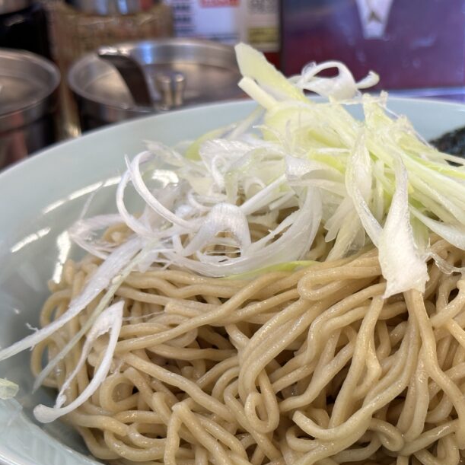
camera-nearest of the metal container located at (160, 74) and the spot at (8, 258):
spot at (8, 258)
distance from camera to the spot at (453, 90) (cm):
57.3
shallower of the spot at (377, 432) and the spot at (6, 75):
spot at (377, 432)
